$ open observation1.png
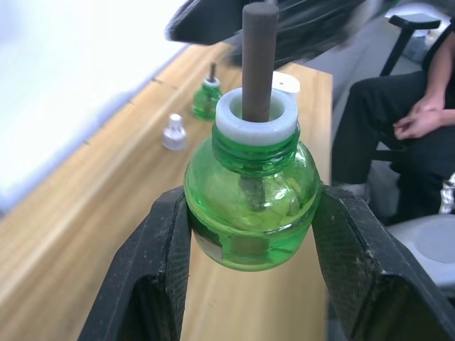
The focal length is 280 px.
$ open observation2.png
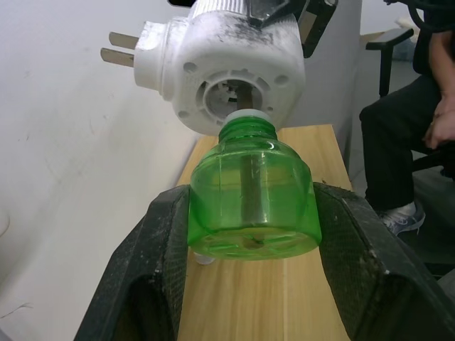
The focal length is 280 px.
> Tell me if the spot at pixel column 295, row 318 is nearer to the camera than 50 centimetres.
yes
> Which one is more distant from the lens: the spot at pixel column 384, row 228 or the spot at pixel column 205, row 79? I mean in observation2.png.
The spot at pixel column 205, row 79 is farther.
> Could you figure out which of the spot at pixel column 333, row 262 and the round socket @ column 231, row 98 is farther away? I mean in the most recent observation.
The round socket @ column 231, row 98 is deeper.
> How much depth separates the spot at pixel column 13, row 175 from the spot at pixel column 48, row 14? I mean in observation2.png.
By about 5.0 centimetres.
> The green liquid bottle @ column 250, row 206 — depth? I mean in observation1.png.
Depth: 7.5 centimetres.
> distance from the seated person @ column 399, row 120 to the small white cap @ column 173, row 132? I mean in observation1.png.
About 82.4 centimetres.
